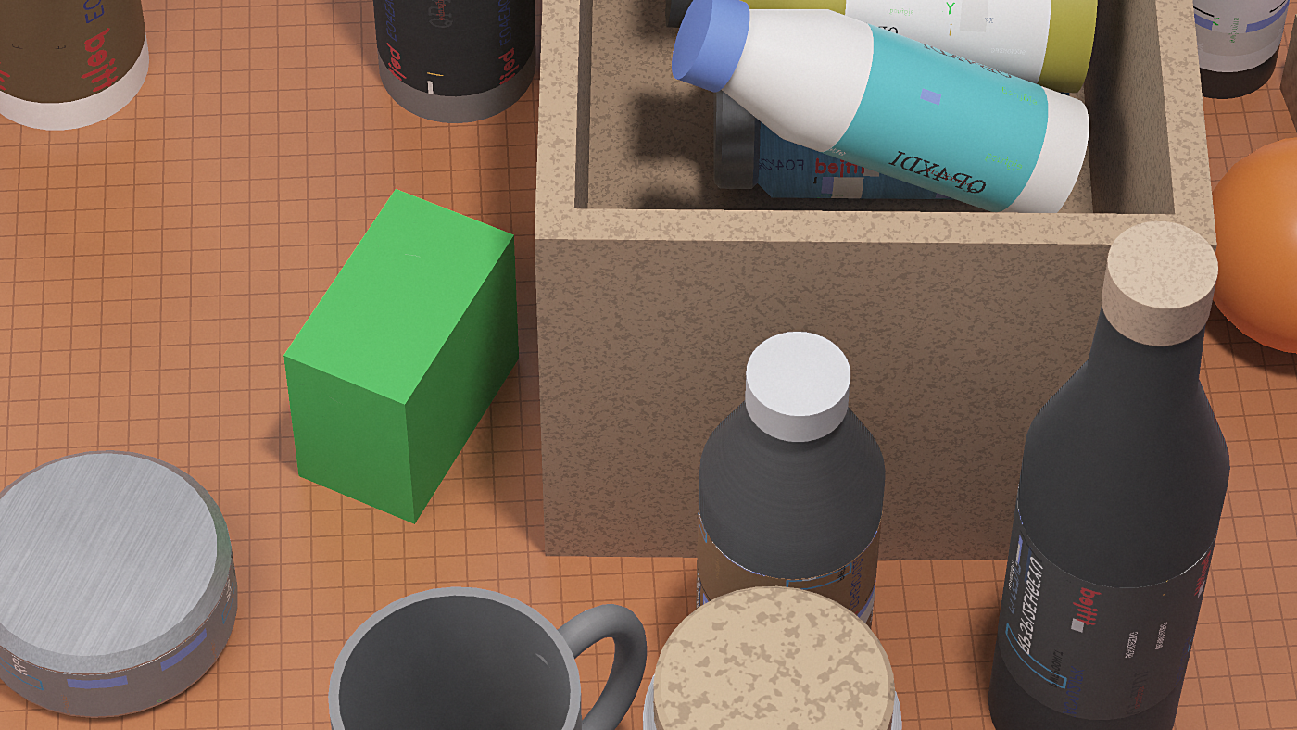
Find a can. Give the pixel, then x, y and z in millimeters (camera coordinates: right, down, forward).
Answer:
(111,584), at (-170, 69, 1208)

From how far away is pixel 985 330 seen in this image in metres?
1.15

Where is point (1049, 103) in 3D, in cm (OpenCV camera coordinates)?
(12.8, -8.4, 122.4)

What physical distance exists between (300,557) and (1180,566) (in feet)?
1.00

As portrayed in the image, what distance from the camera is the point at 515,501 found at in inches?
49.97

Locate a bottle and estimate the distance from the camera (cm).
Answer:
(1117,507), 108.8 cm

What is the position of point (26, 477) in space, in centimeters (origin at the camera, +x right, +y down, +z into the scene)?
(-20.1, 3.6, 123.2)

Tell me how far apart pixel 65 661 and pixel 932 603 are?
0.28m

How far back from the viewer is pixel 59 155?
4.448ft

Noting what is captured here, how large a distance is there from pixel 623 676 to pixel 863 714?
0.354 feet

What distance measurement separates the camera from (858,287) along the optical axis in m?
1.14

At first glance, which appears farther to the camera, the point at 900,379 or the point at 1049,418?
the point at 900,379

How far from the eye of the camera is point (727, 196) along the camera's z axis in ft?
4.40

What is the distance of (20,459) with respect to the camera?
1.28 meters

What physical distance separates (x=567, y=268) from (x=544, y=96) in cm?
5.7

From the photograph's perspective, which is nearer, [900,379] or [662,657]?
[662,657]

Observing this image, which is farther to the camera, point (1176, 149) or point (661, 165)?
point (661, 165)

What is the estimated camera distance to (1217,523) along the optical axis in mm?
1119

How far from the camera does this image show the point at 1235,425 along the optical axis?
1.29 m
